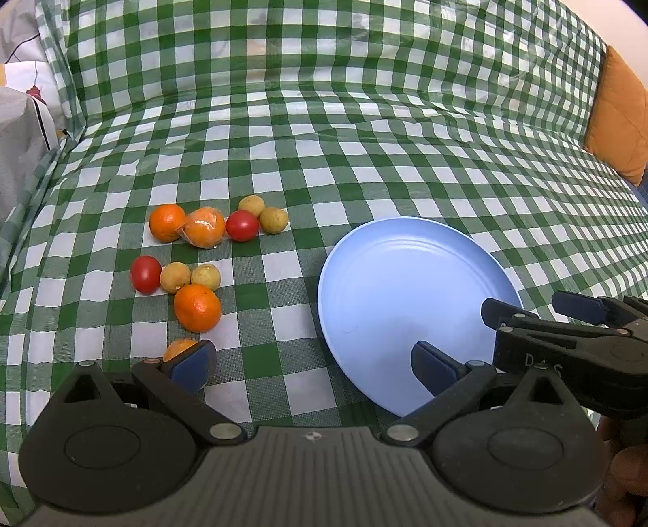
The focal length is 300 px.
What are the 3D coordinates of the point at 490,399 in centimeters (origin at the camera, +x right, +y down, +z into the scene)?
(5.3, 4.0, 7.5)

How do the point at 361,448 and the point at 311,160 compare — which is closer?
the point at 361,448

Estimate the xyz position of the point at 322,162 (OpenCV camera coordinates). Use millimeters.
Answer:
(7, -134, 361)

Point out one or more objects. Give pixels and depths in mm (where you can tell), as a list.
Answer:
- empty blue plate (409,292): 266 mm
- orange cushion (620,122)

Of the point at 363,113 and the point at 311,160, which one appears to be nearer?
the point at 311,160

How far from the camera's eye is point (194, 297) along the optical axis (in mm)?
210

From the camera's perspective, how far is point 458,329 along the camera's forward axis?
0.248m

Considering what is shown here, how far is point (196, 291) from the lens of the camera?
0.213 m

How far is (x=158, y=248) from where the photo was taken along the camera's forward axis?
10.61 inches

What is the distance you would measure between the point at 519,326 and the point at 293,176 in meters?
0.289

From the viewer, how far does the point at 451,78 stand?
50.2cm

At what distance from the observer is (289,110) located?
0.425 meters

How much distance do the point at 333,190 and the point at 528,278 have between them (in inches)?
10.22

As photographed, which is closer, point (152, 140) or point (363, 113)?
point (152, 140)

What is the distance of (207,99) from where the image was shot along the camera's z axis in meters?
0.437

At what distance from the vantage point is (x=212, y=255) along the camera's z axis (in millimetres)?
275

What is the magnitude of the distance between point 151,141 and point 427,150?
1.342 feet

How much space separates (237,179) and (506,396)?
33.2 centimetres
